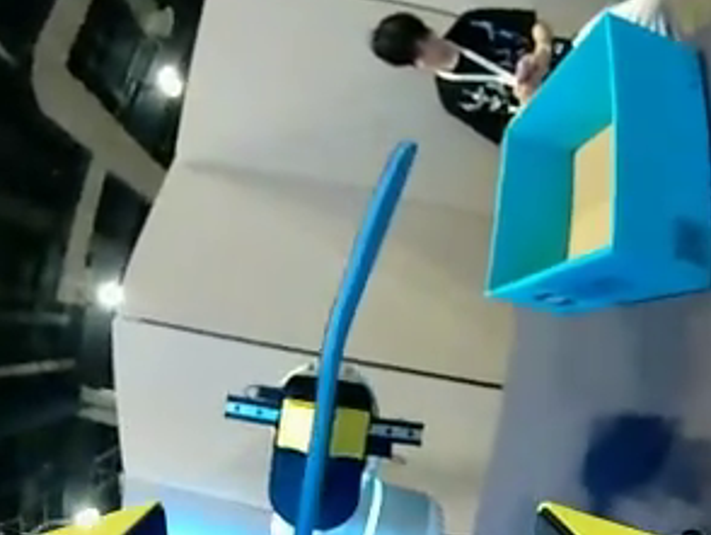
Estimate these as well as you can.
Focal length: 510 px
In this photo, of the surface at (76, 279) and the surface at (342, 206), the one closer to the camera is the surface at (342, 206).
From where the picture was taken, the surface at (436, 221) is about 7 ft away.
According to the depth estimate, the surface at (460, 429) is 6 ft from the camera.
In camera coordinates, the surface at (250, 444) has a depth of 6 ft.
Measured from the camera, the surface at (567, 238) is 3 ft away.
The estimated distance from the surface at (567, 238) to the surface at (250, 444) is 5 ft.
